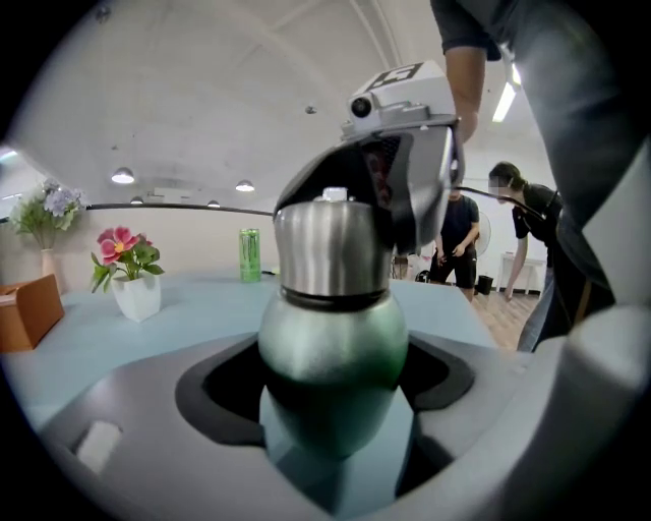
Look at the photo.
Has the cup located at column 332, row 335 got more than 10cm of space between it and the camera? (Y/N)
N
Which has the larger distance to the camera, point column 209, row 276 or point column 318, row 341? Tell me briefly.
Point column 209, row 276.
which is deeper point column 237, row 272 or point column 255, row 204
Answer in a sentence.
Point column 255, row 204 is further.
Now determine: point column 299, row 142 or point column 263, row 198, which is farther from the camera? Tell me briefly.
Point column 263, row 198, by depth.
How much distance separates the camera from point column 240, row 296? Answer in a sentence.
It's about 29.6cm away.
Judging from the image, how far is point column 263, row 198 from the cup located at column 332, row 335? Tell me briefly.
Around 613.0cm.
